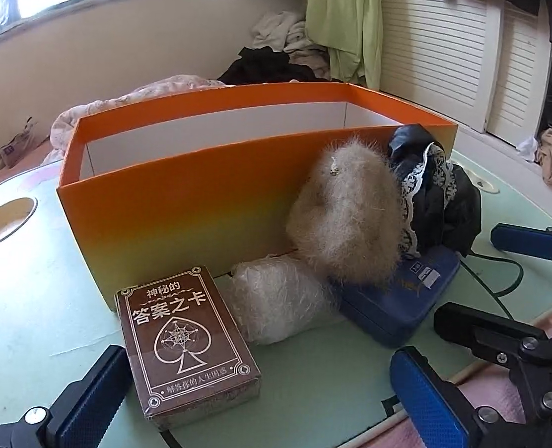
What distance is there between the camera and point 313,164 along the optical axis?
131 mm

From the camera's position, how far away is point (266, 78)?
1.112 metres

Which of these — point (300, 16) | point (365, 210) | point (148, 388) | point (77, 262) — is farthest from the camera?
point (300, 16)

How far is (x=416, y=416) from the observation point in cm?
7.7

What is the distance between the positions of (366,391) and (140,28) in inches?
55.80

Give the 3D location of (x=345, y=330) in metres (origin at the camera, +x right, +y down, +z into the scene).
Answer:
(0.031, 0.046, 0.127)

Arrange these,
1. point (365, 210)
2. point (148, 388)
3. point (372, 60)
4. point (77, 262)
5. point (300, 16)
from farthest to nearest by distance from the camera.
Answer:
1. point (300, 16)
2. point (372, 60)
3. point (77, 262)
4. point (365, 210)
5. point (148, 388)

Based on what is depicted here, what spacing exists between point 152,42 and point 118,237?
1329 millimetres

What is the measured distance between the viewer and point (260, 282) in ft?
0.362

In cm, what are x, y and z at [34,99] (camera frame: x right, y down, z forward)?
(-99.5, -57.4, 91.5)

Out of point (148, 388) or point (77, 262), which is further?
point (77, 262)

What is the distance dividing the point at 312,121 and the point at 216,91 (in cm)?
9.6

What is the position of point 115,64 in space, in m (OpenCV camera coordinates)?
(-0.655, -0.702, 1.038)

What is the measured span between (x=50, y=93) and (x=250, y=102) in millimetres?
1256

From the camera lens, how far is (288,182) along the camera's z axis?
130 mm

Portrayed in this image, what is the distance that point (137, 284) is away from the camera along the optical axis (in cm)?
12.3

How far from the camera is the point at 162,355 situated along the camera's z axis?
90mm

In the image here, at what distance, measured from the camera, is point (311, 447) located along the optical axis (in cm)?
8.4

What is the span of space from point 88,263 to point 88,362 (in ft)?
0.147

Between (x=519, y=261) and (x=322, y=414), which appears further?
(x=519, y=261)

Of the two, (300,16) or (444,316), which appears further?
(300,16)

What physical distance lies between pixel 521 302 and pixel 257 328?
163 millimetres

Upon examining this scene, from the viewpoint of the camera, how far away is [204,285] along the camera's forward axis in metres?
0.117
